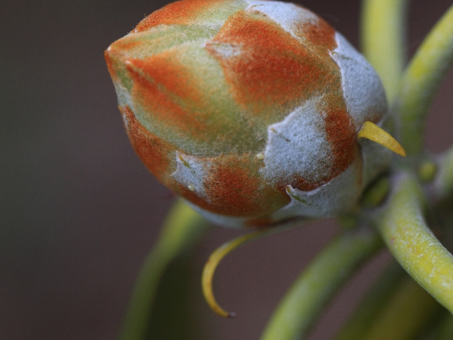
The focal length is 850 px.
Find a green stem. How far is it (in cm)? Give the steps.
Location: (320, 284)
Endpoints: (271, 339), (369, 229)
Span in pixels = √((369 − 271)² + (339 − 229)²) = 147 px
True span ≈ 1.6 cm
Depth = focal length × true span / span in pixels = 850 × 1.6 / 147 = 9.3 cm
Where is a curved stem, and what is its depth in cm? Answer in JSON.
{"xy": [440, 265], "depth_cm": 7.6}
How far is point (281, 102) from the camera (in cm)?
7.5
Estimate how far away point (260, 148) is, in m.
0.08
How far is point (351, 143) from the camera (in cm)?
8.1
